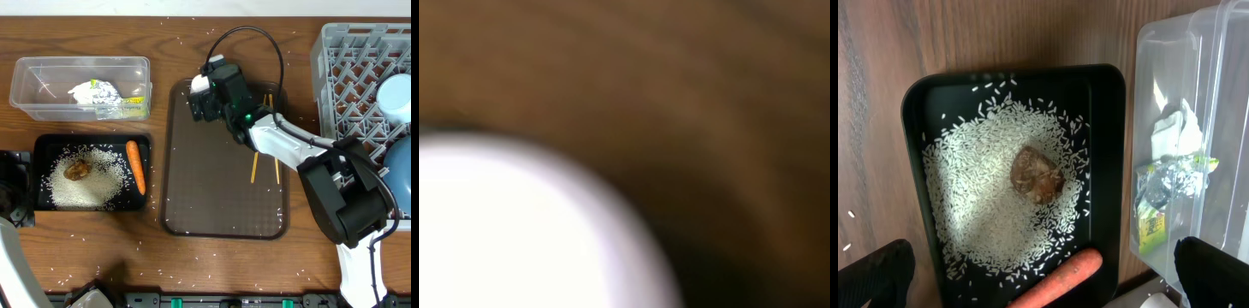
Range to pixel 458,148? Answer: 8.9cm.
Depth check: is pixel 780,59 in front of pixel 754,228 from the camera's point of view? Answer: No.
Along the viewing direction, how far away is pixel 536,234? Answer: 8.0cm.
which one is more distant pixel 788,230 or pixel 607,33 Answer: Pixel 607,33.
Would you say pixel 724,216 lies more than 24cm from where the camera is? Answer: No.
